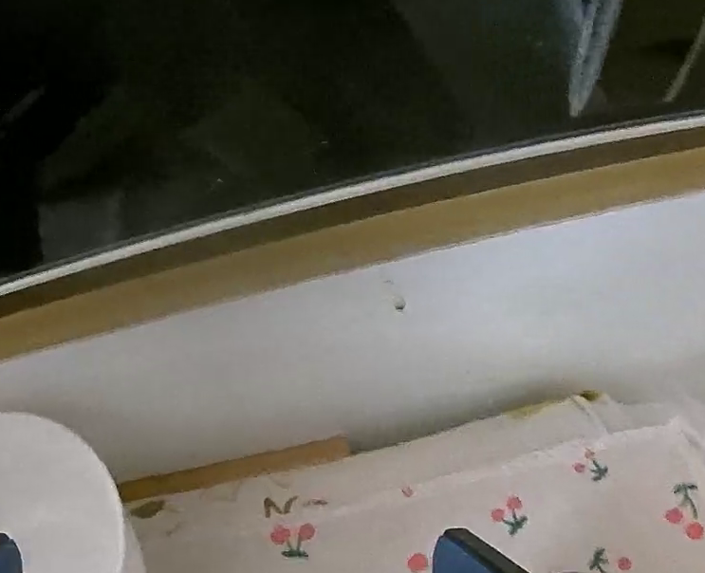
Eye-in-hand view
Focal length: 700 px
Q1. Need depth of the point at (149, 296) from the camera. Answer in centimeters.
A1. I'd estimate 19.2 centimeters.

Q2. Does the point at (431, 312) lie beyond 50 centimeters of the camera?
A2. no

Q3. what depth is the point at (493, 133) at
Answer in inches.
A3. 5.0 inches, roughly.

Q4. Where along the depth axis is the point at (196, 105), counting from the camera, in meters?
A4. Estimated at 0.117 meters.

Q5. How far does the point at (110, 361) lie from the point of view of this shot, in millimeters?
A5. Roughly 201 millimeters from the viewpoint.

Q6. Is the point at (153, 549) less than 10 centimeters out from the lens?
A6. no

